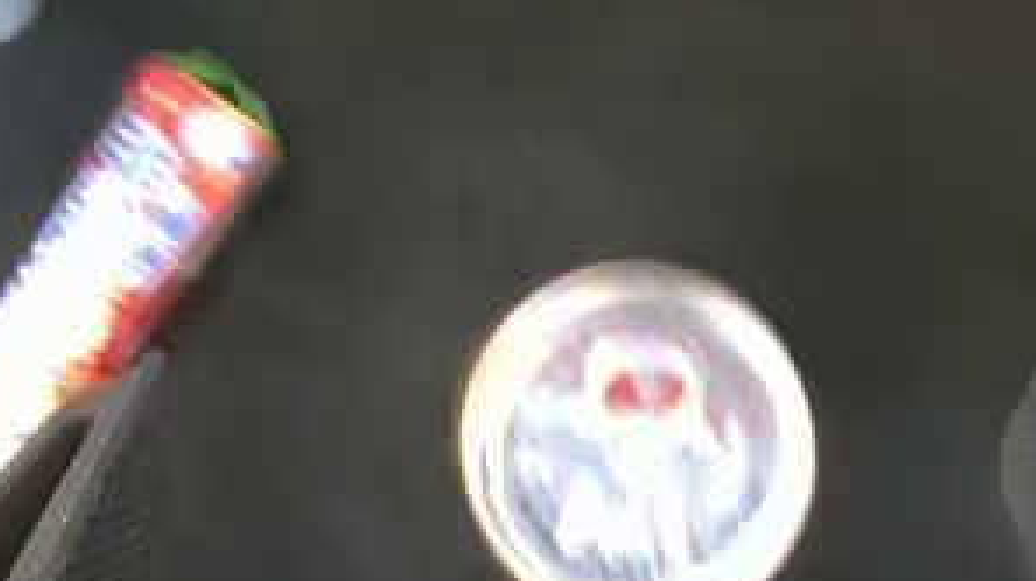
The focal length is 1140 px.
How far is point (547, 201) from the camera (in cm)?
27.6
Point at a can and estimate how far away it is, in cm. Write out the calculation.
Pixel: (635, 411)
Edge pixels: (460, 448), (813, 448)
Size in the image = 813 − 460 = 353 px
Physical size ≈ 6.1 cm
Depth = focal length × physical size / size in the image = 1140 × 6.1 / 353 = 19.7 cm
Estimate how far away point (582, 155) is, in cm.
27.6
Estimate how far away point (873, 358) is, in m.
0.275
